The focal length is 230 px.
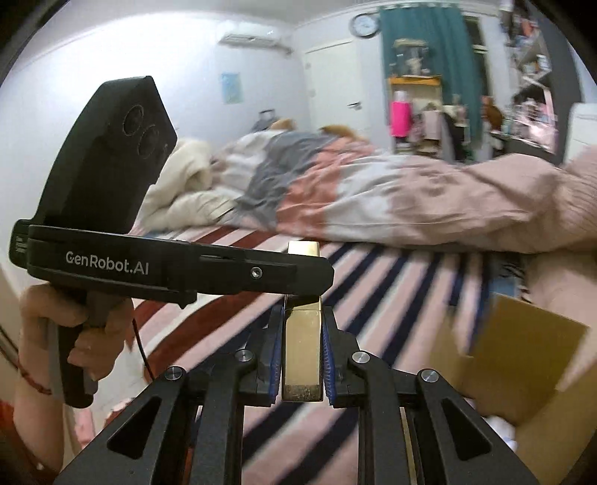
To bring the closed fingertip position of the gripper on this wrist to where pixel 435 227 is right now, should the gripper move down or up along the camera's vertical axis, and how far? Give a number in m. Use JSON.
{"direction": "up", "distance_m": 0.093}

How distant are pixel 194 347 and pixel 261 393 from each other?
33.7cm

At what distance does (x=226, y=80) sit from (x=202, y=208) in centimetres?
230.4

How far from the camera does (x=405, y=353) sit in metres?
0.29

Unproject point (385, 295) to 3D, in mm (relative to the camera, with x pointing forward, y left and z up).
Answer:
(394, -161, -75)

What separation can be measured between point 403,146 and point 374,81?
0.99m

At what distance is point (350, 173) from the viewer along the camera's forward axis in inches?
22.68

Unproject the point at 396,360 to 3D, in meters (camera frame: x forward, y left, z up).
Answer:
(0.280, -0.140, -0.150)

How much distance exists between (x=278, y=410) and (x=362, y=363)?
9.47 inches

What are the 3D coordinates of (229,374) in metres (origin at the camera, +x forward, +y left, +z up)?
(0.064, 0.022, -0.038)

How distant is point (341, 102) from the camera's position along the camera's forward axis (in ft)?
8.72

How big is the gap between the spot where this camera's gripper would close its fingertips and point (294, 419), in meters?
0.20

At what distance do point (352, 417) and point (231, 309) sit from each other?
0.28 metres

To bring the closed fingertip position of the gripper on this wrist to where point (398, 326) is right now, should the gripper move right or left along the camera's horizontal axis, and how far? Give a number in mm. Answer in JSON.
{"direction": "right", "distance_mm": 160}

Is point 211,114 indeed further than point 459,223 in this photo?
Yes

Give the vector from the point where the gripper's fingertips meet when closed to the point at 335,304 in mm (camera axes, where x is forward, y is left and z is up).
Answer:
(265, -66, -52)

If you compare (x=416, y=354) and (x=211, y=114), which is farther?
(x=211, y=114)

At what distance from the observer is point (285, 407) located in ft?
0.81

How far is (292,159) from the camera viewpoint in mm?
718

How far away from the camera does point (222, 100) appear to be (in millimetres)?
2067

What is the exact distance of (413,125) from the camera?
1.99 metres

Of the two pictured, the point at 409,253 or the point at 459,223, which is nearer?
the point at 459,223

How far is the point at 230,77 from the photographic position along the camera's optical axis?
2004 millimetres

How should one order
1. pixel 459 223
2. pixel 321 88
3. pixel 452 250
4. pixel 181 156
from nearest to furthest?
pixel 459 223
pixel 452 250
pixel 181 156
pixel 321 88

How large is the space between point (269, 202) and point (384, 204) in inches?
12.96

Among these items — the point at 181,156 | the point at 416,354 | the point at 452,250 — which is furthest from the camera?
the point at 181,156

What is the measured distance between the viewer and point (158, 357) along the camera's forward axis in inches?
12.66
